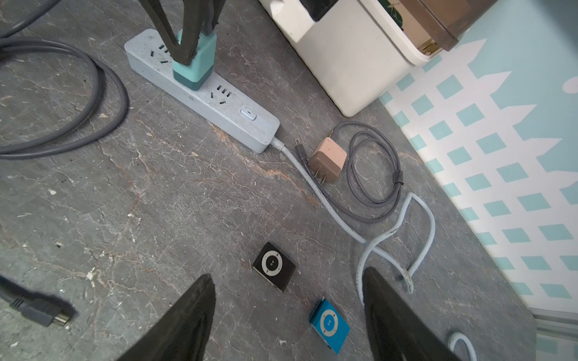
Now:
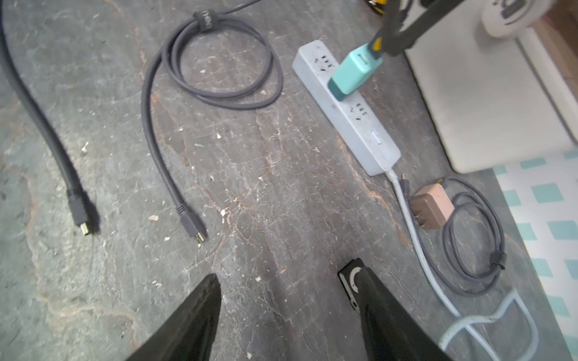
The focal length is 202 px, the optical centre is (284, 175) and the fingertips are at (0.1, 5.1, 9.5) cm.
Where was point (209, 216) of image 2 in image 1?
[71, 289]
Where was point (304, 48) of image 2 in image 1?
[131, 44]
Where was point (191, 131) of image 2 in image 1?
[6, 202]
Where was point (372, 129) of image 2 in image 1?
[241, 108]
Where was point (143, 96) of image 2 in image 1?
out of view
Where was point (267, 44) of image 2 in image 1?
[87, 56]
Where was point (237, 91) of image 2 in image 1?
[62, 128]
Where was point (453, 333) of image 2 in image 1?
[364, 261]
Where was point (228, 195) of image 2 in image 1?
[91, 253]
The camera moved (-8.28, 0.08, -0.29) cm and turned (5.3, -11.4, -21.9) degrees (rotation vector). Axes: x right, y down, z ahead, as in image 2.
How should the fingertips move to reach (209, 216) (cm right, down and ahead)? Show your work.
In image 1: (71, 289)
Lens distortion: small
Corrected for the turn = (71, 289) rotated by (-5.3, 11.4, 21.9) degrees = (112, 221)
Shift in x = 112 - 209 = -97 px
Pixels from centre = 112 - 284 = -172 px
Depth = (focal length * move right - pixels from centre * move ahead) / shift = (202 * (-8.28) - (-172) * (-0.29)) / (-97) = (-1672.56 - 49.88) / (-97) = -1722.44 / (-97) = 17.8 cm
Right of the camera: about -6.6 cm
Down from the camera: about 3.4 cm
From the fingertips = (right, down, depth) - fingertips = (-6.6, 3.4, 17.8) - (0.1, 5.1, 9.5) = (-6.7, -1.7, 8.3) cm
Between the fingers? no
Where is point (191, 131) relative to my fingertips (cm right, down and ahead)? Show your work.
In image 1: (6, 202)
Lens distortion: small
Corrected for the turn = (6, 202) rotated by (-5.3, 11.4, 21.9) degrees = (103, 135)
Shift in x = 103 - 191 = -88 px
Pixels from centre = 103 - 284 = -181 px
Depth = (focal length * move right - pixels from centre * move ahead) / shift = (202 * (-8.28) - (-181) * (-0.29)) / (-88) = (-1672.56 - 52.49) / (-88) = -1725.05 / (-88) = 19.6 cm
Right of the camera: about -9.0 cm
Down from the camera: about -3.9 cm
From the fingertips = (right, down, depth) - fingertips = (-9.0, -3.9, 19.6) - (0.1, 5.1, 9.5) = (-9.1, -9.0, 10.1) cm
Between the fingers? no
